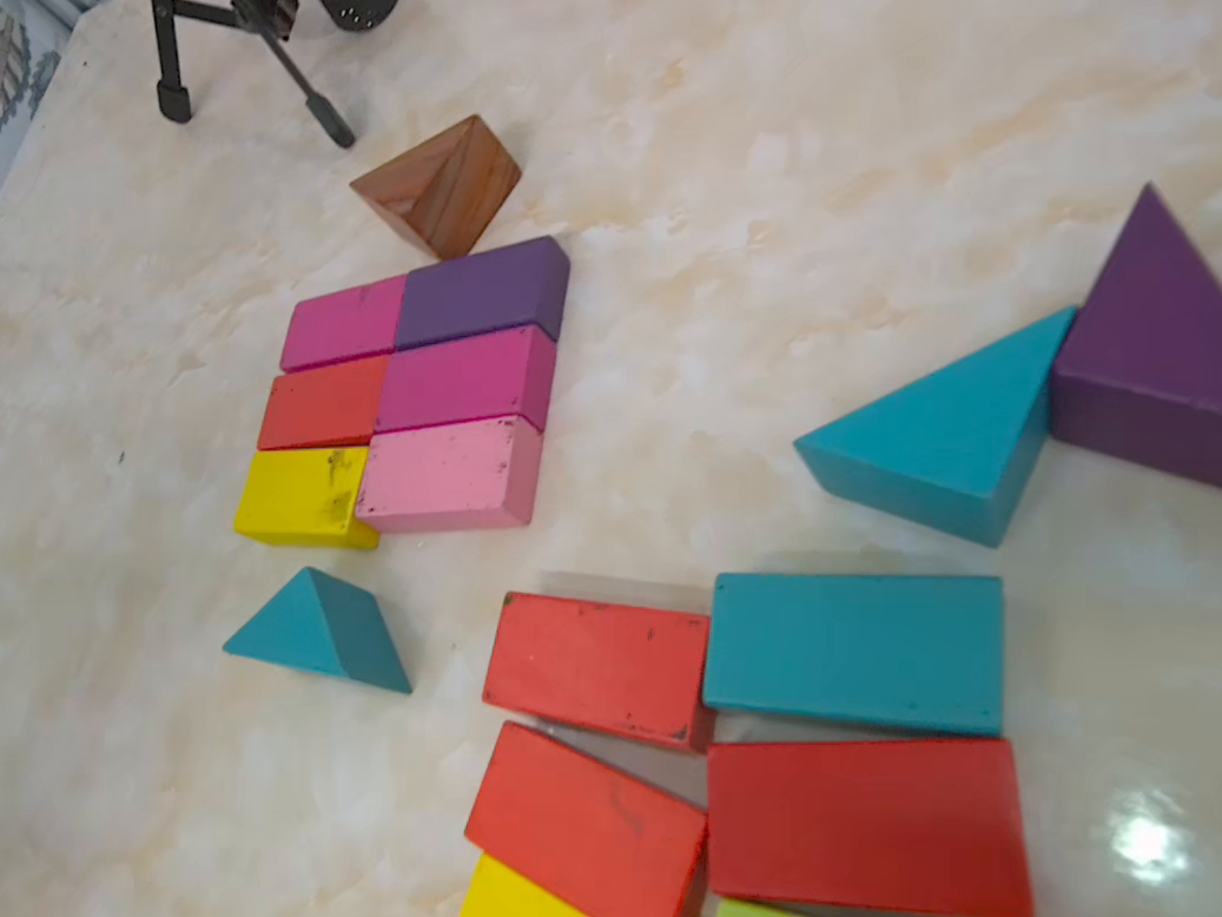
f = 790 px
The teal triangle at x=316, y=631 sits 23 cm from the camera.
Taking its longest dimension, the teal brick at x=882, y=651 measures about 6 cm.
